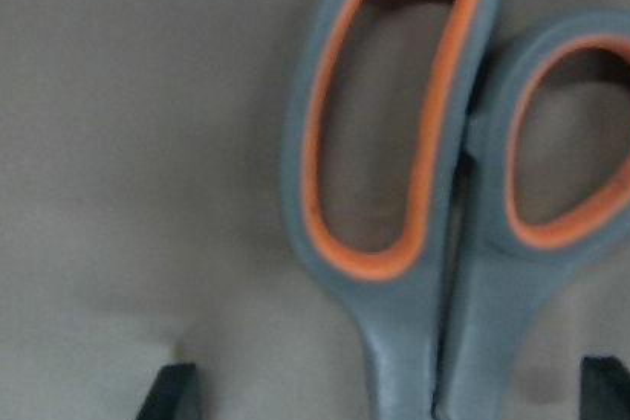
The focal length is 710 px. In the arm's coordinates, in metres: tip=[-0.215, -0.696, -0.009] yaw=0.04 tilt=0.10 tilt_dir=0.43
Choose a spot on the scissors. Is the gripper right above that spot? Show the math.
Scissors: pixel (433, 399)
Where the gripper would land: (386, 383)
Error right in the picture ~ 0.006 m
Error up in the picture ~ 0.004 m
Picture right, in the arm's axes = (cos(yaw), sin(yaw)) = (cos(0.04), sin(0.04)) = (0.999, 0.040)
Picture up, in the arm's axes = (-sin(yaw), cos(yaw)) = (-0.040, 0.999)
Move = error right * picture right + error up * picture up = 0.006 * (0.999, 0.040) + 0.004 * (-0.040, 0.999) = (0.006, 0.004) m
New position = tip + move = (-0.215, -0.696) + (0.006, 0.004) = (-0.209, -0.692) m
Length of the move = sqrt(0.006**2 + 0.004**2) = 0.007 m
Lined up (within 0.02 m)? 0.007 < 0.02, so yes
